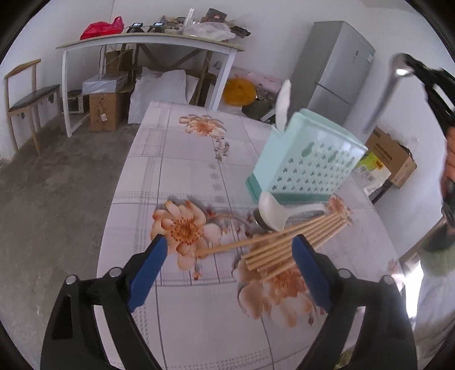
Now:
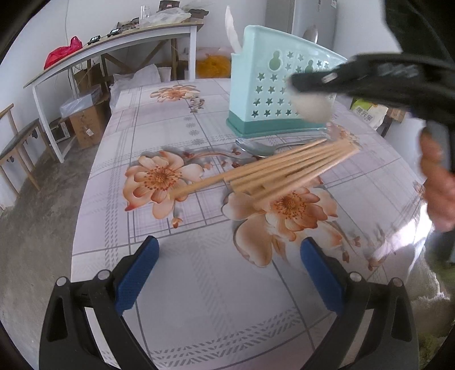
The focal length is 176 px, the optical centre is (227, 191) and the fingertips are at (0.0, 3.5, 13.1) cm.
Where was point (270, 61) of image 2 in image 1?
[303, 149]
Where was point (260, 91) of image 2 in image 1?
[286, 171]
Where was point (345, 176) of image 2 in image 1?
[330, 255]
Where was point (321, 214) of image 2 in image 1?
[302, 287]
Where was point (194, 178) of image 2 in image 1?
[213, 239]
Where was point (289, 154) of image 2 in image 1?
[292, 230]
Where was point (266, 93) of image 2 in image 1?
[289, 173]
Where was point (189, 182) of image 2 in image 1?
[209, 243]
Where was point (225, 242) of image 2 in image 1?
[231, 298]
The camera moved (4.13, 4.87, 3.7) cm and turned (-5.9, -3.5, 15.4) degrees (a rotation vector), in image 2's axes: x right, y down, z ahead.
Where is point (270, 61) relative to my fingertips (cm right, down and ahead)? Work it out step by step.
Match in image 1: (303, 149)
Lens distortion: too large to triangulate
Estimated depth ~ 15.6 cm
Right of the camera ~ 4.9 cm
Down from the camera ~ -14.8 cm
From the fingertips = (right, down, depth) - fingertips = (4.9, -14.8, 15.6) - (0.0, 3.5, 13.1) = (4.9, -18.3, 2.5) cm
Between the fingers? no
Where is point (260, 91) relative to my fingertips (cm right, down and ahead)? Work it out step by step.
Match in image 1: (286, 171)
Lens distortion: too large to triangulate
Estimated depth ~ 18.5 cm
Right of the camera ~ 4.0 cm
Down from the camera ~ -12.1 cm
From the fingertips = (right, down, depth) - fingertips = (4.0, -12.1, 18.5) - (0.0, 3.5, 13.1) = (4.0, -15.6, 5.4) cm
Between the fingers? no
